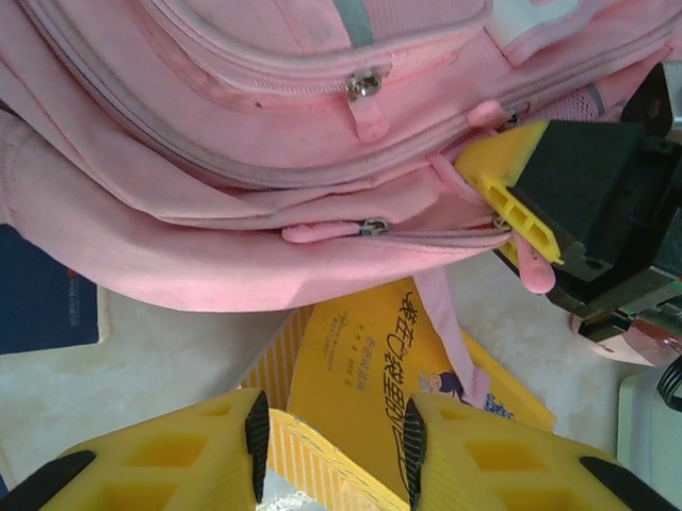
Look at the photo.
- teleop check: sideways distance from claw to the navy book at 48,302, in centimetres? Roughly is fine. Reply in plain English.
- The lateral move that lines the hand up with the navy book at 48,302 is 14 cm to the left.
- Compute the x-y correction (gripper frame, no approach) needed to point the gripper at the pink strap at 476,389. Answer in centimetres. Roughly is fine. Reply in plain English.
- Aligning the claw with the pink strap at 476,389 in the gripper's frame takes 9 cm to the right and 12 cm down.
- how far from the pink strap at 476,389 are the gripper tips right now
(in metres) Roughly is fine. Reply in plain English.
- From the end effector fingertips to the pink strap at 476,389 it is 0.21 m.
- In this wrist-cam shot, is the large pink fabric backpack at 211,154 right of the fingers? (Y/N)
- N
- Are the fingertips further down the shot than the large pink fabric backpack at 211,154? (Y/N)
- Y.
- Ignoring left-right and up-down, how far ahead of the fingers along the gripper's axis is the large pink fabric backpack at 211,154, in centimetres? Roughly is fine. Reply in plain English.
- The along-axis distance from the fingertips to the large pink fabric backpack at 211,154 works out to 8 cm.
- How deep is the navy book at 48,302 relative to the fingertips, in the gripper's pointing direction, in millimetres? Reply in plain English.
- The gripper's remaining advance to be level with the navy book at 48,302 is 99 mm.
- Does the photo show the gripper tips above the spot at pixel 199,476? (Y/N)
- Y.
